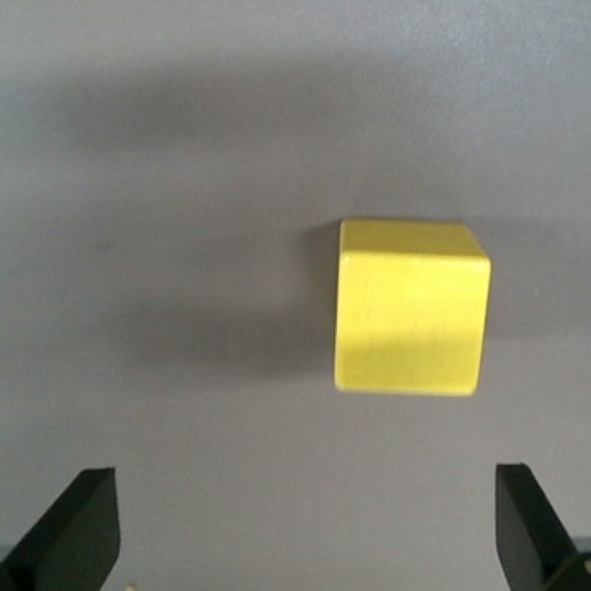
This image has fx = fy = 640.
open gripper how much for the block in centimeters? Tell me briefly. About 5.0 cm across.
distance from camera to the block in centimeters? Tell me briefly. Looks like 21.3 cm.
